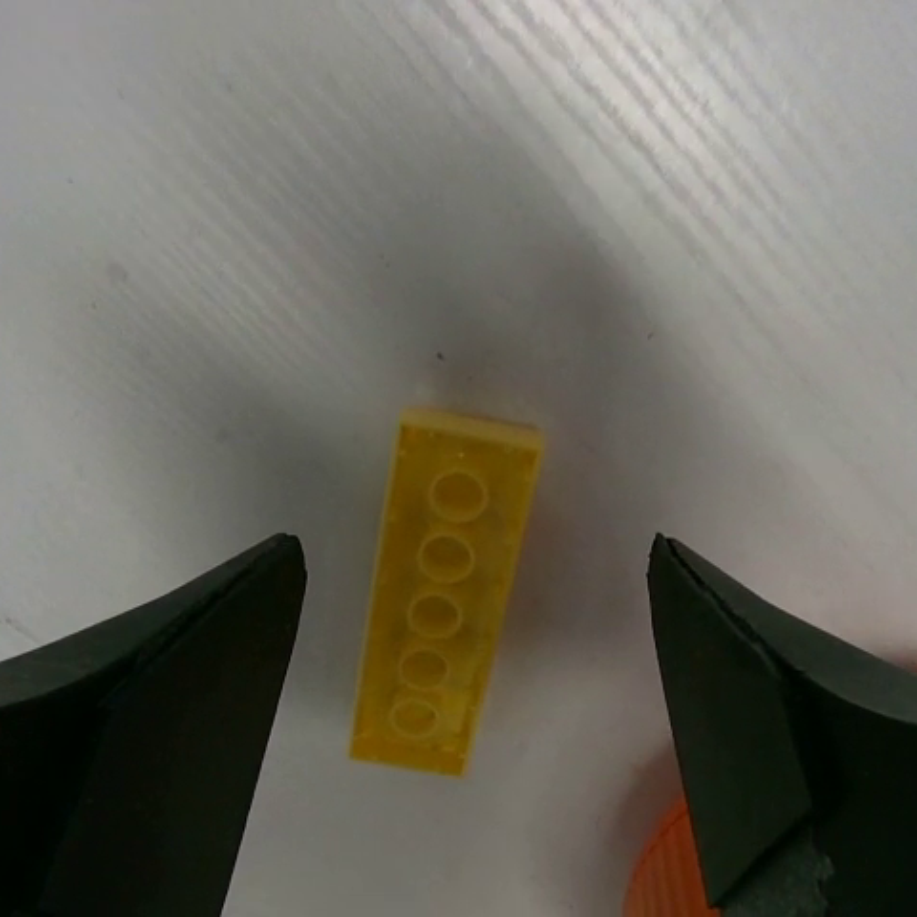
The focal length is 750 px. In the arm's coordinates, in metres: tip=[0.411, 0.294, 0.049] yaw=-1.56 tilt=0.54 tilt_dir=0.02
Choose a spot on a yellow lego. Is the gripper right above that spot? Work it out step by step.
Yellow lego: pixel (457, 505)
Going straight down, the gripper lands at: (479, 514)
Error right in the image ≈ -0.004 m
Error up in the image ≈ 0.002 m
Image right, in the arm's axes = (cos(yaw), sin(yaw)) = (cos(-1.56), sin(-1.56)) = (0.011, -1.000)
Image up, in the arm's axes = (-sin(yaw), cos(yaw)) = (1.000, 0.011)
Move = error right * image right + error up * image up = -0.004 * (0.011, -1.000) + 0.002 * (1.000, 0.011) = (0.002, 0.004) m
New position = tip + move = (0.411, 0.294) + (0.002, 0.004) = (0.413, 0.298) m
Distance to move = sqrt(0.002^2 + 0.004^2) = 0.004 m
Lined up (within 0.02 m)? 0.004 < 0.02, so yes
